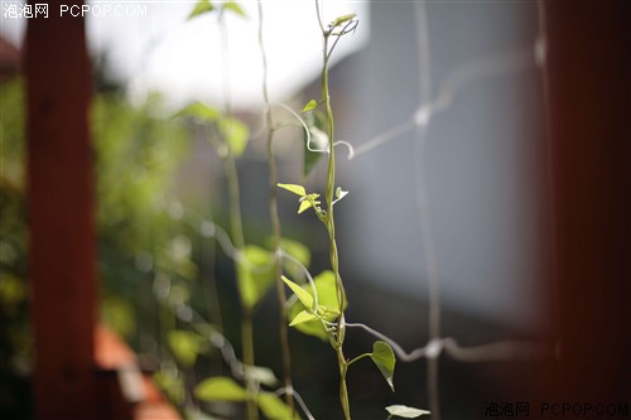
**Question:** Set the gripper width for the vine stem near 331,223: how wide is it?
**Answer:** 0.5 cm

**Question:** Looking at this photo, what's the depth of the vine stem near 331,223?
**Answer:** 60.7 cm

